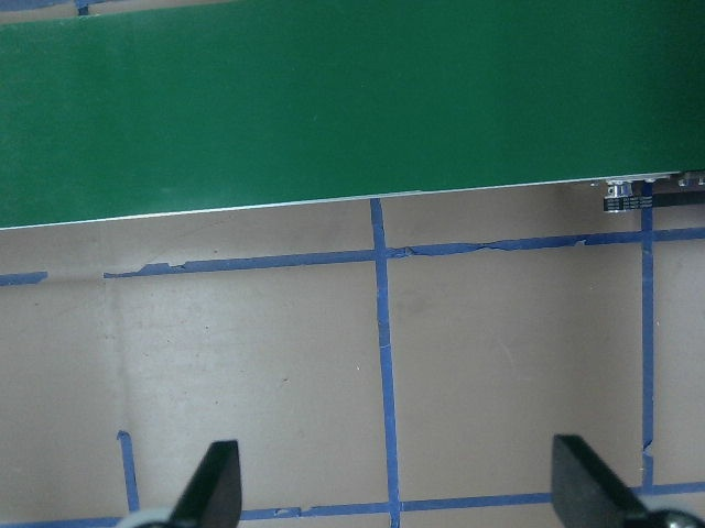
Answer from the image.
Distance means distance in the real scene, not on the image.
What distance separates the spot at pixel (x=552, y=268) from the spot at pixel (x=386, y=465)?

9.4 inches

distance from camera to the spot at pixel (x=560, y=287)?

18.1 inches

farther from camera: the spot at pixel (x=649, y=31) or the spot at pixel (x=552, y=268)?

the spot at pixel (x=552, y=268)

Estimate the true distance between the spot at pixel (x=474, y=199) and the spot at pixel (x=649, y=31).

7.0 inches

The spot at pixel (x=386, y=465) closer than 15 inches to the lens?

no

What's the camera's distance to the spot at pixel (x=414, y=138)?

14.9 inches

